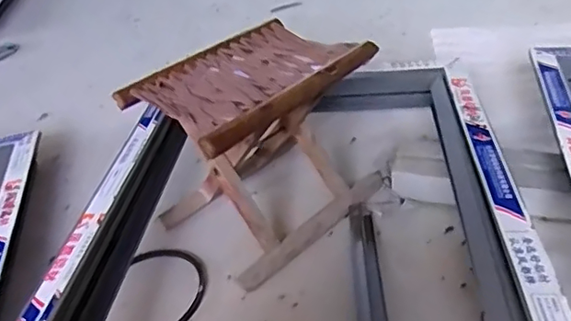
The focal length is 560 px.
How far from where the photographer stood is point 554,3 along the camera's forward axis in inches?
62.90

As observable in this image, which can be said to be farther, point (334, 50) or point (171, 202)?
point (171, 202)

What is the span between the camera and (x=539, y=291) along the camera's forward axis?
0.575 metres

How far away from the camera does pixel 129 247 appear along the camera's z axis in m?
0.783

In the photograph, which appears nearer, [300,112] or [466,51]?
[300,112]

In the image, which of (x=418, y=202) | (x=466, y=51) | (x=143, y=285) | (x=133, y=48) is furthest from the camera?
(x=133, y=48)

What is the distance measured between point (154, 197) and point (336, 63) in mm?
358

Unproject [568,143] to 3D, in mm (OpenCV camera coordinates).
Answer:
(405, -25, 796)

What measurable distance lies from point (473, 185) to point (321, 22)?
1.022 m

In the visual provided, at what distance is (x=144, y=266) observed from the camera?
851 millimetres

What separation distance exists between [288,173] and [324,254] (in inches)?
9.25

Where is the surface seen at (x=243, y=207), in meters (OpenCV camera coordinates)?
(-0.064, 0.071, 0.840)

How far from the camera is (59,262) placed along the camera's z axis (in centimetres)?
67.8

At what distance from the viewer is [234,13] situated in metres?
1.862

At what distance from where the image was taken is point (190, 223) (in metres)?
0.943

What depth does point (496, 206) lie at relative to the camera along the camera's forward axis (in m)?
0.685

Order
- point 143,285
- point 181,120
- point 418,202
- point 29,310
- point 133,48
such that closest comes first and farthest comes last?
1. point 29,310
2. point 181,120
3. point 143,285
4. point 418,202
5. point 133,48

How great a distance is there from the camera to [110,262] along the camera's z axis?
752 mm

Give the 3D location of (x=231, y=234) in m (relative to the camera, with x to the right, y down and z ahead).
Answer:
(-0.086, 0.117, 0.879)

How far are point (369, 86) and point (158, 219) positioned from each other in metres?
0.432

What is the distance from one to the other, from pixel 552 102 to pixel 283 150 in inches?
18.67

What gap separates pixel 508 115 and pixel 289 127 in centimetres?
51.1
